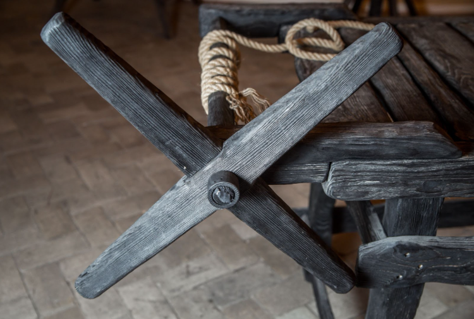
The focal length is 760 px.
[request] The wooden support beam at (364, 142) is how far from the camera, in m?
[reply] The range from the camera to the wooden support beam at (364, 142) is 1.34 m.
